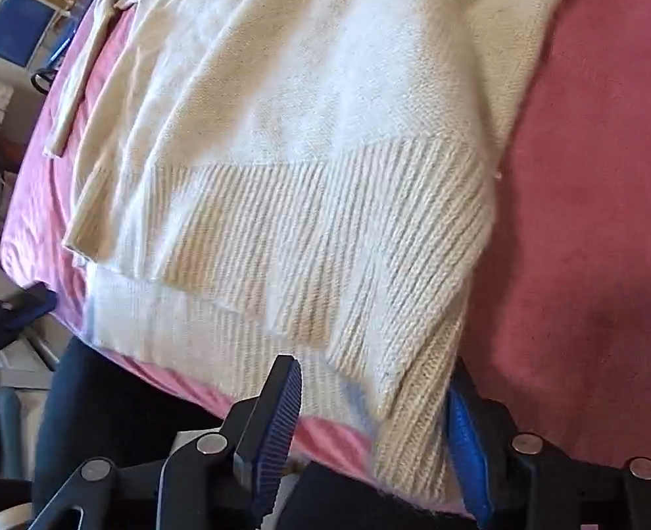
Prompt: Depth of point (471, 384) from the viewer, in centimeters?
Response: 9.6 centimeters

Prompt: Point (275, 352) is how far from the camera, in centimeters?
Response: 14.7 centimeters

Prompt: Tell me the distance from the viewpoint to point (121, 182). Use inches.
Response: 10.0 inches

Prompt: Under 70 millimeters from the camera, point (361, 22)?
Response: No

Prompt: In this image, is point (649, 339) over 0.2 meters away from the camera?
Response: No

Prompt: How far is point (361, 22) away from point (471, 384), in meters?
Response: 0.149 meters

